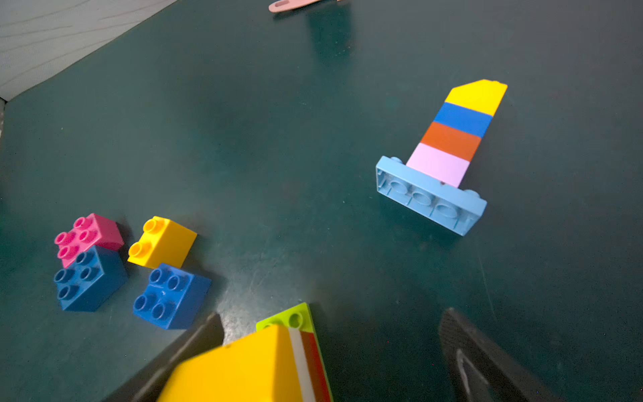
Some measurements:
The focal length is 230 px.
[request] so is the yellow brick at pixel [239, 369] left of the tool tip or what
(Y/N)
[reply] Y.
